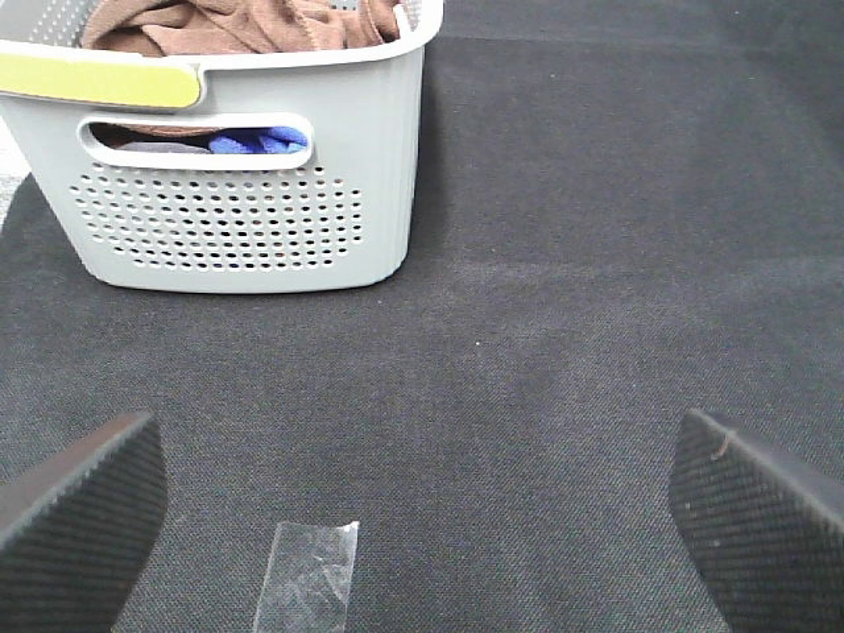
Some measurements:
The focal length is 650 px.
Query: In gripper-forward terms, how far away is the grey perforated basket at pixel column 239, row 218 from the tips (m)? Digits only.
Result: 0.289
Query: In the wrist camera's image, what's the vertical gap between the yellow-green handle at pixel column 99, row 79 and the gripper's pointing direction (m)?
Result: 0.053 up
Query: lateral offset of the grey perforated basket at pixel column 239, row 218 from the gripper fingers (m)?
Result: 0.106 left
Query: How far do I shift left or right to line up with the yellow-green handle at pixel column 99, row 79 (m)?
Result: 0.156 left
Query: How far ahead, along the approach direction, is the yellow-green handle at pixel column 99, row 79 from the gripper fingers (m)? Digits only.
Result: 0.244
